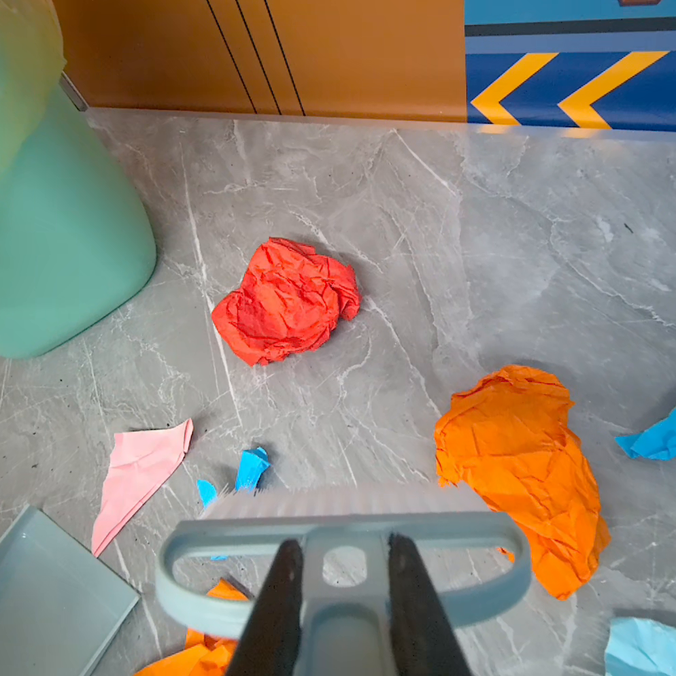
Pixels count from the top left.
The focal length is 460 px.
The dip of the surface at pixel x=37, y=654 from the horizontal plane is 1 degree.
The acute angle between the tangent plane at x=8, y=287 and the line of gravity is 11 degrees.
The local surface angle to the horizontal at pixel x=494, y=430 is 7 degrees.
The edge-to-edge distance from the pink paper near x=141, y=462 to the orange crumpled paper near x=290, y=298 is 6.3cm.
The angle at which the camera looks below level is 57 degrees.
